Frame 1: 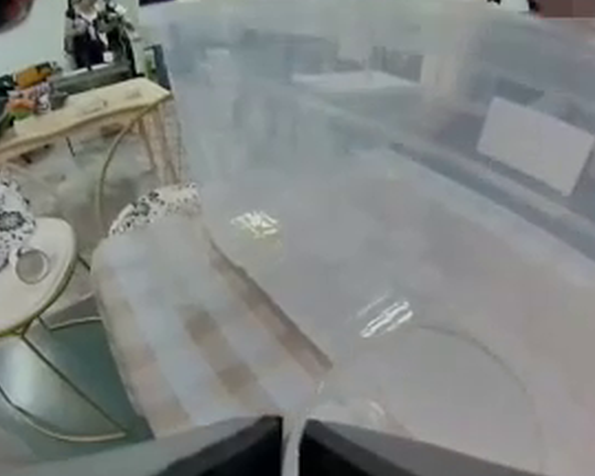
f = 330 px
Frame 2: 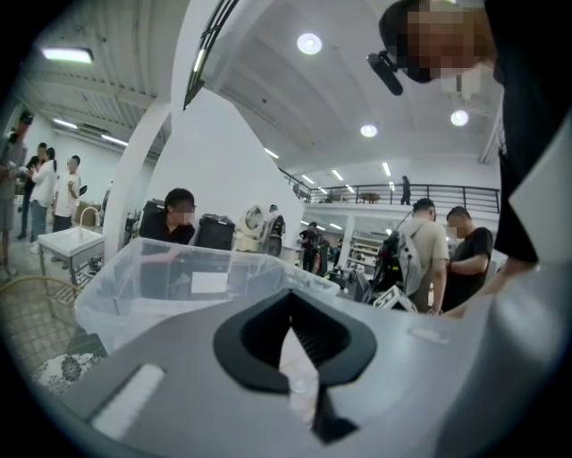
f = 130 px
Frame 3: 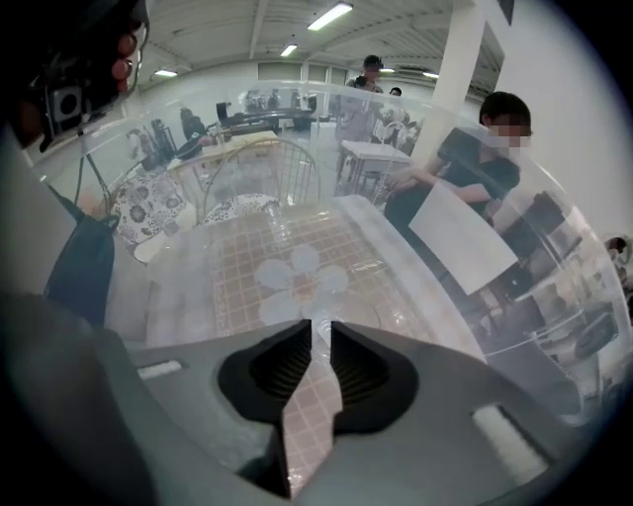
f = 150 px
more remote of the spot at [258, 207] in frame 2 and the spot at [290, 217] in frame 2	the spot at [290, 217] in frame 2
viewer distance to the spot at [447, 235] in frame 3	18.2 cm
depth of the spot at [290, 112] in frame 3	20.6 cm
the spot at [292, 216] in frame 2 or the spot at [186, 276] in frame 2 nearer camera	the spot at [186, 276] in frame 2
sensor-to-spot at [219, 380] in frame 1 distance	29.7 cm
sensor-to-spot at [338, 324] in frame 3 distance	9.9 cm
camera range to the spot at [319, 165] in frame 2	678.5 cm
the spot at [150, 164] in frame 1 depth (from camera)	279.4 cm
